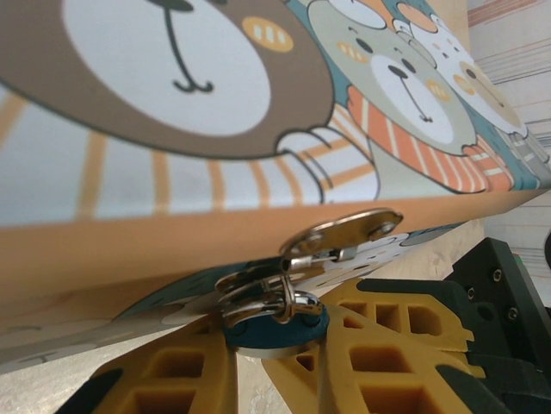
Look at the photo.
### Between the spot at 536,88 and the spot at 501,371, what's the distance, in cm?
60.1 cm

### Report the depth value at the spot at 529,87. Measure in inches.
21.0 in

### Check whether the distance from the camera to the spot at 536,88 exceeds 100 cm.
no

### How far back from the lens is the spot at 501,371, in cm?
9.8 cm

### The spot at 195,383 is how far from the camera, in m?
0.059 m

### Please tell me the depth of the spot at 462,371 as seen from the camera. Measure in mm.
61 mm

